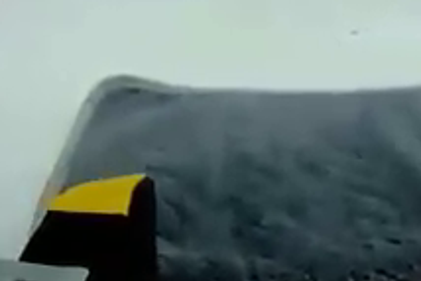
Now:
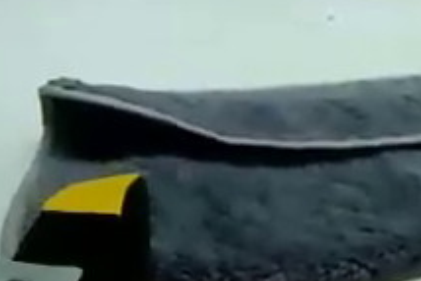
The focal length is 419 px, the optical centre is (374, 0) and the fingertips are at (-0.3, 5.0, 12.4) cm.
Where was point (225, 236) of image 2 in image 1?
[254, 245]
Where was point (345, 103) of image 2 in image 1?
[369, 111]
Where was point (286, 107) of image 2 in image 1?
[312, 116]
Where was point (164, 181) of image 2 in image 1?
[190, 188]
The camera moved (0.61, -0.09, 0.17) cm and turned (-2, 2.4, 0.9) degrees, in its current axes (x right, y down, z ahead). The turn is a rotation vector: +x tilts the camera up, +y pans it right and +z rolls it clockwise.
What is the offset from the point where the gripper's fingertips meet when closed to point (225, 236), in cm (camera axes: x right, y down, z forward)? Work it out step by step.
In image 1: (254, 245)
Lens distortion: too large to triangulate
Depth ≈ 13.0 cm
Right of the camera ≈ -5.6 cm
Down from the camera ≈ 8.8 cm
Offset = (right, down, depth) - fingertips = (-5.6, 8.8, 13.0) - (-0.3, 5.0, 12.4) = (-5.3, 3.8, 0.6) cm
Between the fingers? no
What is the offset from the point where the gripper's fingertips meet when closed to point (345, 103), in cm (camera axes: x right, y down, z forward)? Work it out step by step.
In image 1: (369, 111)
Lens distortion: too large to triangulate
Depth ≈ 22.7 cm
Right of the camera = (x - centre x) * depth / focal length = (345 - 374) * 22.7 / 419 = -1.6 cm
Down from the camera = (y - centre y) * depth / focal length = (103 - 0) * 22.7 / 419 = 5.6 cm
Offset = (right, down, depth) - fingertips = (-1.6, 5.6, 22.7) - (-0.3, 5.0, 12.4) = (-1.3, 0.6, 10.3) cm
Between the fingers? no
